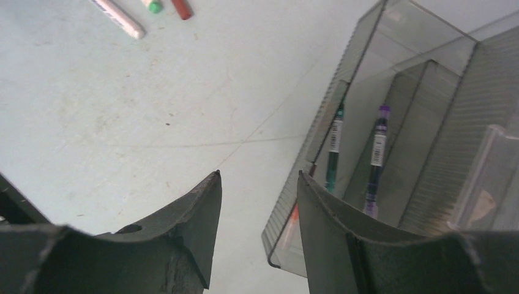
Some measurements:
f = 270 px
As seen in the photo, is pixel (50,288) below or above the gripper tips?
below
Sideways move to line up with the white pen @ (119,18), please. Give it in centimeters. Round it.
left by 14 centimeters
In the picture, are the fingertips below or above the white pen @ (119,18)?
below
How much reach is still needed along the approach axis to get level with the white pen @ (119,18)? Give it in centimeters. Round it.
19 centimeters
